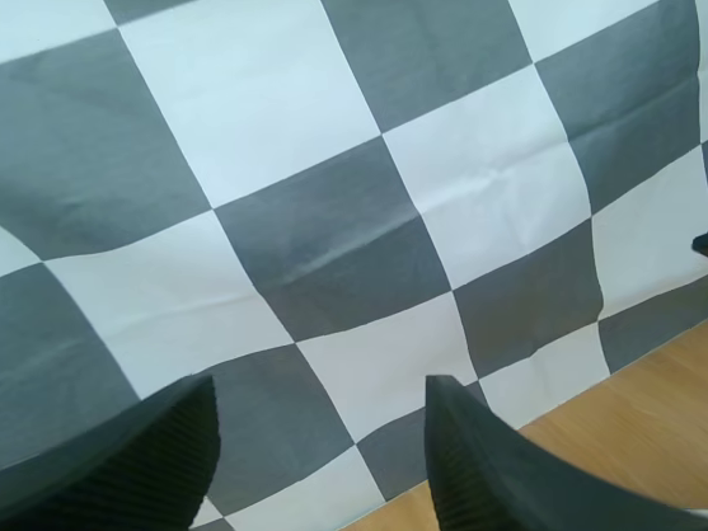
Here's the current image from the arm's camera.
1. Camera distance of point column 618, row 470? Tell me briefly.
Looks like 48 cm.
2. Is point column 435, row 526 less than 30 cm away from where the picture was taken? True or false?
False
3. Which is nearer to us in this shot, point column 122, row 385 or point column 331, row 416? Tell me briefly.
Point column 122, row 385, I think.
